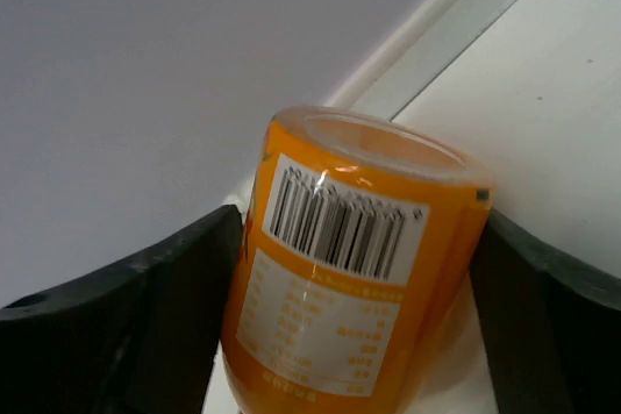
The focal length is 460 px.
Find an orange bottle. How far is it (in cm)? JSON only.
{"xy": [369, 213], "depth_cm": 9.4}
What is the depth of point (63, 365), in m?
0.06
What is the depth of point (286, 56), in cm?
19.5
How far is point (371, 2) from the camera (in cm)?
19.3
